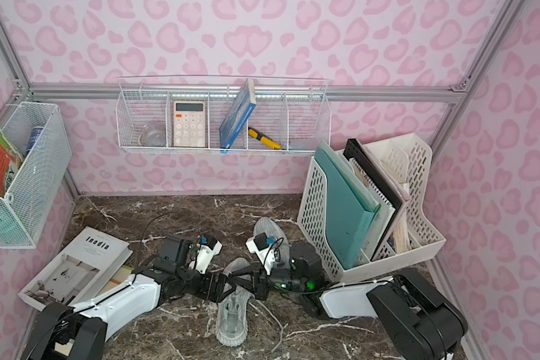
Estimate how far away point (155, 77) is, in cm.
95.7
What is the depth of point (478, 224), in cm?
96.6
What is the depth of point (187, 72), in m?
0.951
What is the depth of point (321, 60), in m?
0.931
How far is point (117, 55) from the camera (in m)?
0.910
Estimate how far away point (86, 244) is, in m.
1.051
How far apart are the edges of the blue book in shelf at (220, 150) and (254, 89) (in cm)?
19.3
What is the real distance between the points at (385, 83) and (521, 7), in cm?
30.3
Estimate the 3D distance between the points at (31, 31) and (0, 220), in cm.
47.5
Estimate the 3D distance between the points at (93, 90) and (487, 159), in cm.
106.5
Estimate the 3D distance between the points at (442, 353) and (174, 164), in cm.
91.9
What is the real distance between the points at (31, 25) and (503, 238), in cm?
127.7
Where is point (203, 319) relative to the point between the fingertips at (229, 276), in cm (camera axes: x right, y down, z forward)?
-6.7, 12.3, 6.1
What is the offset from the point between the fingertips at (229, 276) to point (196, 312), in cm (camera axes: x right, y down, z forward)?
-8.7, 10.8, 7.4
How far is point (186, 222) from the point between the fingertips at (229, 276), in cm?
34.1
